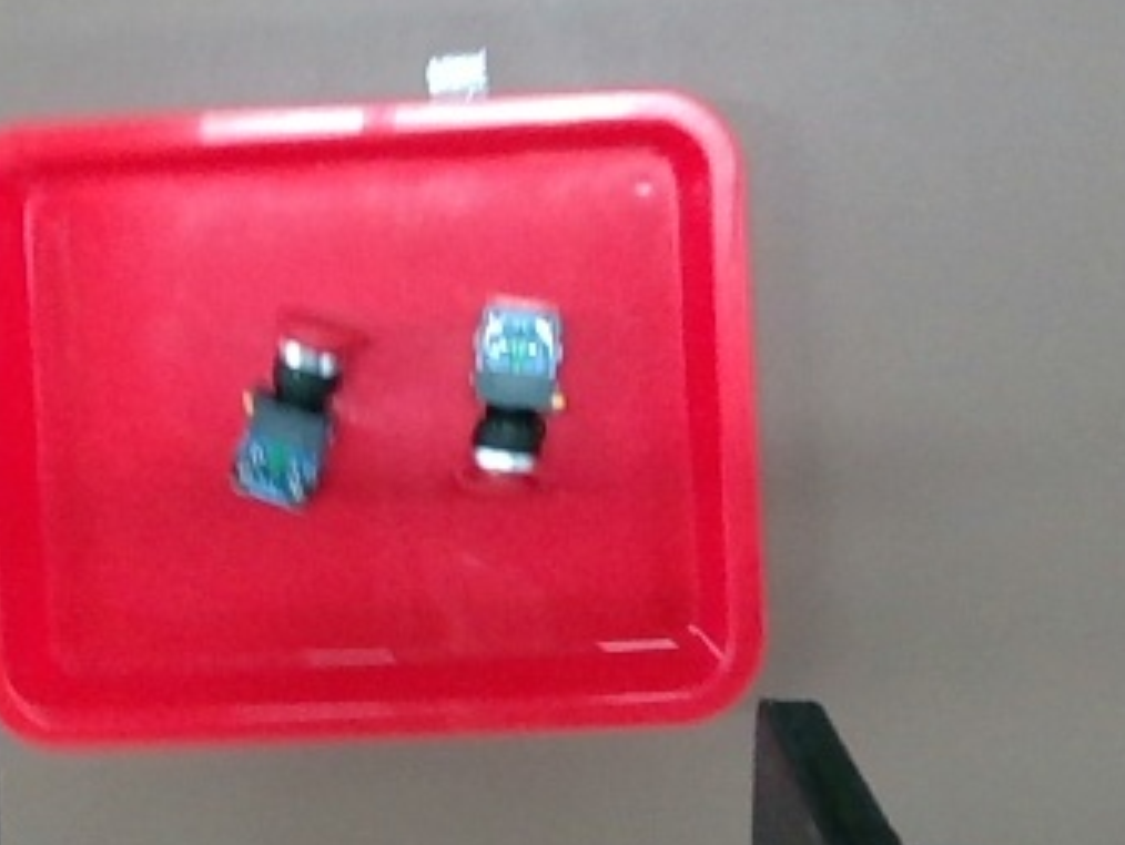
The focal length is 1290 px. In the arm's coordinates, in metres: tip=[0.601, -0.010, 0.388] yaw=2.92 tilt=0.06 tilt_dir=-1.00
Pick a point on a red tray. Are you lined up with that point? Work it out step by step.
Red tray: pixel (18, 427)
Spot straight below the gripper: (473, 347)
Error right in the image ≈ -0.199 m
Error up in the image ≈ -0.033 m
Image right, in the arm's axes = (cos(yaw), sin(yaw)) = (cos(2.92), sin(2.92)) = (-0.976, 0.220)
Image up, in the arm's axes = (-sin(yaw), cos(yaw)) = (-0.220, -0.976)
Move = error right * image right + error up * image up = -0.199 * (-0.976, 0.220) + (-0.033) * (-0.220, -0.976) = (0.201, -0.012) m
New position = tip + move = (0.601, -0.010) + (0.201, -0.012) = (0.802, -0.022) m
Distance to move = sqrt(0.201^2 + (-0.012)^2) = 0.201 m
Lined up (within 0.02 m)? 0.201 >= 0.02, so no
